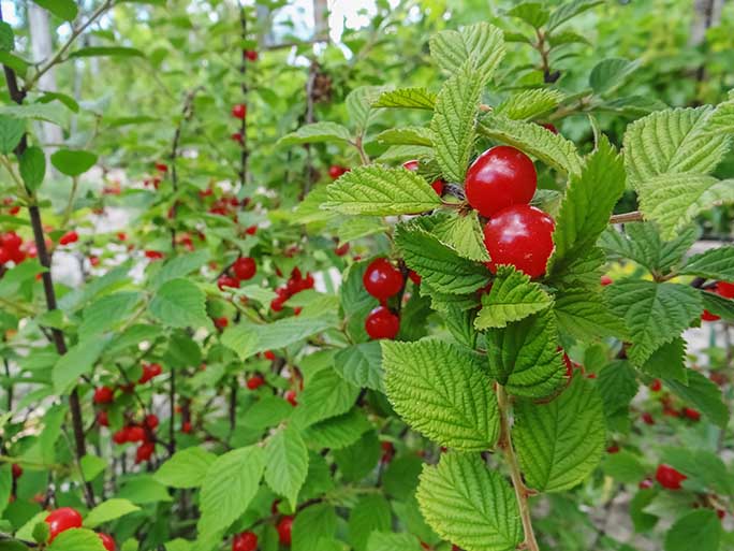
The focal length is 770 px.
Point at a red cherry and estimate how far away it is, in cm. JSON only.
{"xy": [500, 180], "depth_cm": 14.9}
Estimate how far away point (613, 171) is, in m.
0.133
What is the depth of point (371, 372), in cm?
21.9
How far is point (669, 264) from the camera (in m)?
0.205
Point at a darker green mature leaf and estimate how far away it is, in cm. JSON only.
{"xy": [587, 206], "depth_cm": 13.5}
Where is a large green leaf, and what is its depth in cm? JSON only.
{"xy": [560, 437], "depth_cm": 17.3}
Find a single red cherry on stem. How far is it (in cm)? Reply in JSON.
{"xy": [519, 240], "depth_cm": 14.4}
